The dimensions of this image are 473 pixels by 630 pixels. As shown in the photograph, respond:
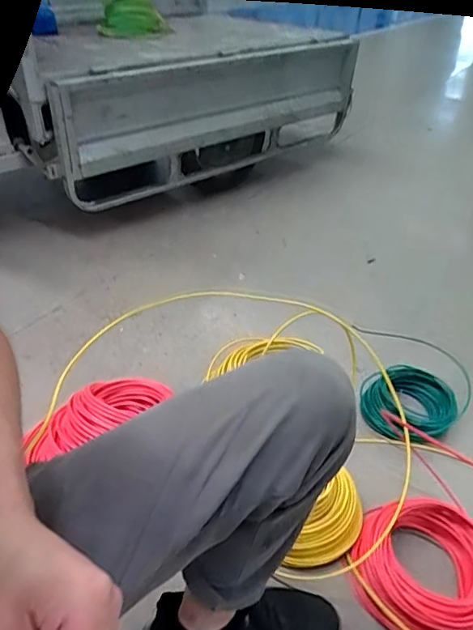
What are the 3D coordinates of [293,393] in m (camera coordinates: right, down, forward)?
(0.046, 0.063, 0.394)

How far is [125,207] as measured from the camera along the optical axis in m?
1.571

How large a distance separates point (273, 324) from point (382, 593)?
23.23 inches

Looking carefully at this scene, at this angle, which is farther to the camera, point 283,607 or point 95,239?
point 95,239

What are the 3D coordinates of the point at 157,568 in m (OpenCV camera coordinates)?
(-0.067, 0.217, 0.419)

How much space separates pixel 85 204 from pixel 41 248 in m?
0.177

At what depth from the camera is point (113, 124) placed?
135.9 centimetres

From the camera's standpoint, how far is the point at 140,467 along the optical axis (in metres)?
0.426

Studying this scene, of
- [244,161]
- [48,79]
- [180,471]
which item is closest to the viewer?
[180,471]

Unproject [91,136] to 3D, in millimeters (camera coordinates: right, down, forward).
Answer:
(-391, -483, 1328)

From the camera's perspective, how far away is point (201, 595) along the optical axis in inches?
22.05

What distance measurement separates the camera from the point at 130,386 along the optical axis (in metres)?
0.947

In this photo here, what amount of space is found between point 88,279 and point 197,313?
12.77 inches

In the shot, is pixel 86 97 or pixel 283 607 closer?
pixel 283 607

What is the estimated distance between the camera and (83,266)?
1.334 m

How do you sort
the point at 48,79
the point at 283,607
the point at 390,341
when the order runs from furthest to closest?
the point at 48,79
the point at 390,341
the point at 283,607

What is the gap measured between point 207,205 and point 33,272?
611 millimetres

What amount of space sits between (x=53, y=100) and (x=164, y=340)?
2.169ft

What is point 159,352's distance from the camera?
115.8 centimetres

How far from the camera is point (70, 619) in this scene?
0.753 feet

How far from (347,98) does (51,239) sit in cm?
106.7

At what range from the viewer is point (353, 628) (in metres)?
0.721
